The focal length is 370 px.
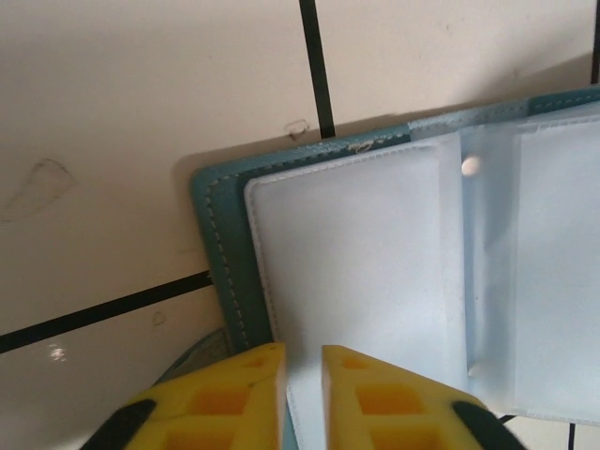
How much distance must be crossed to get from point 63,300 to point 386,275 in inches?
3.10

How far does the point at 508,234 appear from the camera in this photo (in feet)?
0.354

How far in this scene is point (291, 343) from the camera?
98 millimetres

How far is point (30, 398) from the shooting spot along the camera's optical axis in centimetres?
8.3

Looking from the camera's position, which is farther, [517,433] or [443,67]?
[517,433]

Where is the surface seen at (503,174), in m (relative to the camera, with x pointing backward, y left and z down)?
(-0.103, -0.058, -0.015)

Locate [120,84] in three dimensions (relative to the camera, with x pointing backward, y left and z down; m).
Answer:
(-0.075, 0.036, -0.029)

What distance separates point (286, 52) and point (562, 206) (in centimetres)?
8.6

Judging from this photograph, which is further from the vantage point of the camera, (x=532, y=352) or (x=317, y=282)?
(x=532, y=352)

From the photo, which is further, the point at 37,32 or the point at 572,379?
the point at 572,379

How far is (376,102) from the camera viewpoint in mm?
96

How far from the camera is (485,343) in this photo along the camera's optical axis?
120 millimetres

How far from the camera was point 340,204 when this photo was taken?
93 mm

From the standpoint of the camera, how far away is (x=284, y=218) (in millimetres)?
90

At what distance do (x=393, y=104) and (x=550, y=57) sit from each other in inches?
2.32

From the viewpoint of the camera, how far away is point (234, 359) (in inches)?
3.18

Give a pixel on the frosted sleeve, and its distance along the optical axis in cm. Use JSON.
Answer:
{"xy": [356, 262], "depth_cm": 9.8}

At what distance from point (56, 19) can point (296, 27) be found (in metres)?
0.048
